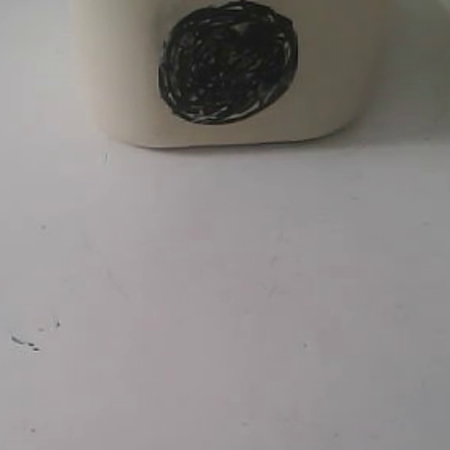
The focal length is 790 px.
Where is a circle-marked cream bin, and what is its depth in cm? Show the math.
Pixel: (263, 58)
Edge pixels: (82, 59), (377, 59)
Size in pixels = 377 - 82 = 295 px
Actual size: about 15.1 cm
Depth = focal length * actual size / size in pixels = 790 * 15.1 / 295 = 40.4 cm
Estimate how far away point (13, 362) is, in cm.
31.6
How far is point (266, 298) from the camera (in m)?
0.339
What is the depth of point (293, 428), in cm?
28.6
